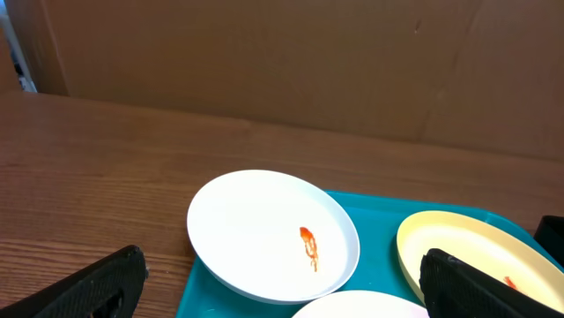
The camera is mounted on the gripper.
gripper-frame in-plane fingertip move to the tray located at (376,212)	right by 0.128 m / down by 0.165 m
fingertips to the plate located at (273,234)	0.237 m
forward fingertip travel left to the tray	0.250 m
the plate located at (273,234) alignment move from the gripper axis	left by 0.011 m / down by 0.148 m
